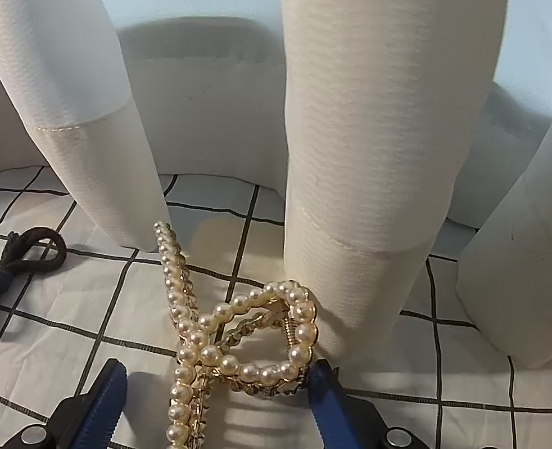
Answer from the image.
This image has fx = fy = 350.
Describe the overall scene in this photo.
A hair clip covered in pearl-like beads and gold metal stands on a white cloth with a dark grid pattern. Pale fabric hangs in thick folds behind it, and a dark looped object lies at the left. Two dark gripper fingers with blue pads reach in from the bottom edge.

How far away from the viewer does the spot at (247, 383) sit? Report lengths in metres.
0.094 metres

Using depth, how far is the spot at (239, 50) from the pearl clip at (217, 353)? Report lengths in metres.
0.121 metres

How much more distant from the viewpoint is the spot at (512, 269) than the spot at (336, 438)? Report lengths in metres.
0.046 metres

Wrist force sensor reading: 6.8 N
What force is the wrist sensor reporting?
The wrist sensor is reporting 6.8 N.

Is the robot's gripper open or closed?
The gripper is open, with a wide gap between its two fingers.

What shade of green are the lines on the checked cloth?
The lines on the cloth are not green; they are black or very dark.

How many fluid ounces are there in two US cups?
There are 16 US fluid ounces in two US cups.

